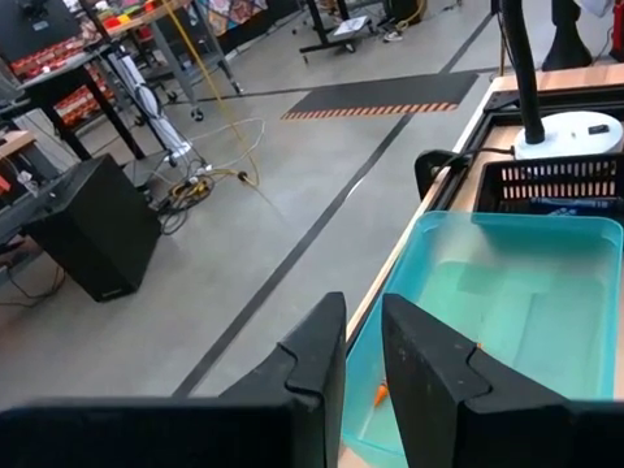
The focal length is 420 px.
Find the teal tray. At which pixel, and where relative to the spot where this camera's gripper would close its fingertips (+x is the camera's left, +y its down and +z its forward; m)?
(531, 312), offset (-0.193, 0.054, 0.280)

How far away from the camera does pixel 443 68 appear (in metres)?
3.026

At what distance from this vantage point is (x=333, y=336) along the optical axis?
79 mm

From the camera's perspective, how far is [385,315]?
0.096m

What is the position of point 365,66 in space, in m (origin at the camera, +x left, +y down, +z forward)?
(-0.467, -1.441, 3.624)

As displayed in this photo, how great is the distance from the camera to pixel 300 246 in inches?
80.64

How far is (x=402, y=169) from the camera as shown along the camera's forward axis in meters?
2.234

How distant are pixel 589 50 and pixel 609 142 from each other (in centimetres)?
248.1

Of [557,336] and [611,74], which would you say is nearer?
[557,336]

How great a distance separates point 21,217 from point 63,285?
67.2 centimetres

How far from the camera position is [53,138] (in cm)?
317.3

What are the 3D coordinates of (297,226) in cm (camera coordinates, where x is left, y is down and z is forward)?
(7.6, -3.7, 219.2)

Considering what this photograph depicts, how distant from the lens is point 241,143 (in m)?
3.324

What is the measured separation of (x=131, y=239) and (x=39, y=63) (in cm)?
137.0

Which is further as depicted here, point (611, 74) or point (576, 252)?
point (611, 74)

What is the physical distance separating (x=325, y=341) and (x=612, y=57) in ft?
9.582

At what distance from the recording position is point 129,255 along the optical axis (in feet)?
7.516
